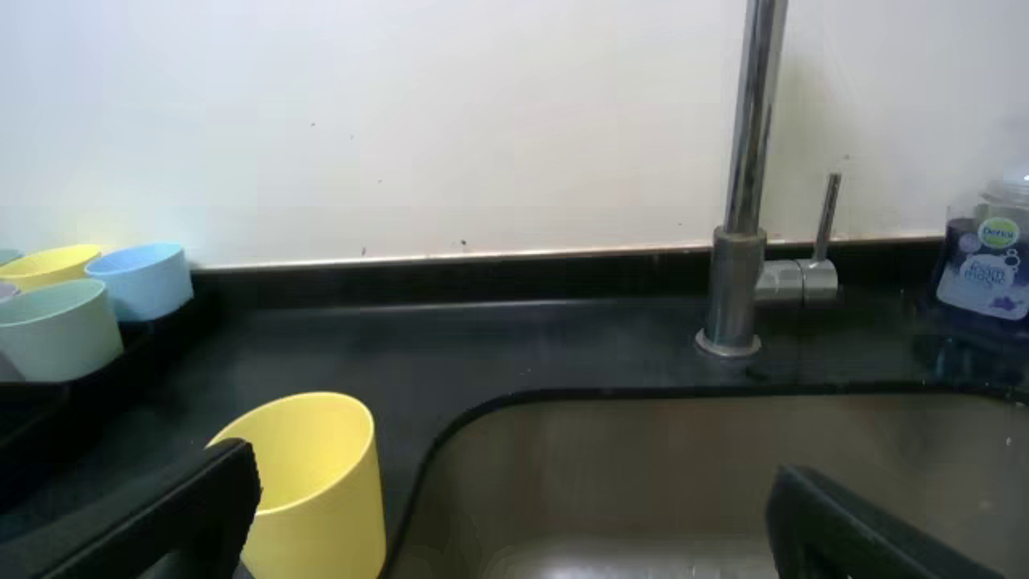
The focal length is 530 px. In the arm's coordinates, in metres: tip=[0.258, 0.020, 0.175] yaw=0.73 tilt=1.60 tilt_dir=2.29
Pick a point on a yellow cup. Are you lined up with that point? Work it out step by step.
Yellow cup: at (306, 467)
Where the gripper would land if lowered vertically: below the image
Offset right in the image: about -0.119 m
Offset up in the image: about 0.125 m
Image right, in the arm's axes = (cos(yaw), sin(yaw)) = (cos(0.73), sin(0.73)) = (0.745, 0.667)
Image up, in the arm's axes = (-sin(yaw), cos(yaw)) = (-0.667, 0.745)
Move = offset right * image right + offset up * image up = -0.119 * (0.745, 0.667) + 0.125 * (-0.667, 0.745) = (-0.172, 0.014) m
Goal = tip + move = (0.258, 0.020) + (-0.172, 0.014) = (0.086, 0.034) m
Length of the move = sqrt((-0.172)^2 + 0.014^2) = 0.173 m
Lined up (within 0.02 m)? 0.173 >= 0.02, so no
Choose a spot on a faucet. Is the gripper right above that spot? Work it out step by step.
Faucet: at (740, 177)
Where the gripper would land if lowered vertically: below the image
Offset right in the image: about 0.155 m
Offset up in the image: about 0.303 m
Image right, in the arm's axes = (cos(yaw), sin(yaw)) = (cos(0.73), sin(0.73)) = (0.745, 0.667)
Image up, in the arm's axes = (-sin(yaw), cos(yaw)) = (-0.667, 0.745)
Move = offset right * image right + offset up * image up = 0.155 * (0.745, 0.667) + 0.303 * (-0.667, 0.745) = (-0.087, 0.329) m
Goal = tip + move = (0.258, 0.020) + (-0.087, 0.329) = (0.171, 0.349) m
Length of the move = sqrt((-0.087)^2 + 0.329^2) = 0.340 m
Lined up (within 0.02 m)? 0.340 >= 0.02, so no
